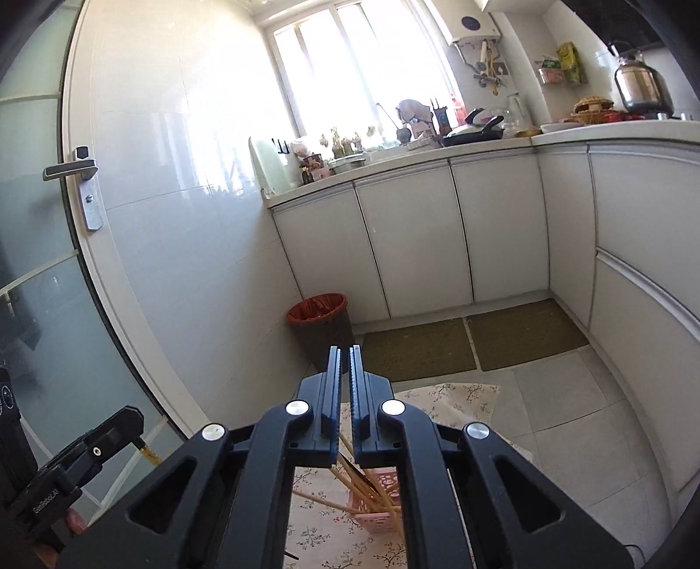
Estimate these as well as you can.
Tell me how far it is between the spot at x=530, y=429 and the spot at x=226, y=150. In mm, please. 1446 millimetres.
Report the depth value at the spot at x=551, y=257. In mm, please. 943 millimetres.
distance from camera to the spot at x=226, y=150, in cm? 90.3 centimetres.
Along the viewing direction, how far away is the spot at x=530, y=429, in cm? 57.0 centimetres.
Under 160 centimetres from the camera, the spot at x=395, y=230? Yes.
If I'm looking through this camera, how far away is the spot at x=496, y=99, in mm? 1122 millimetres.
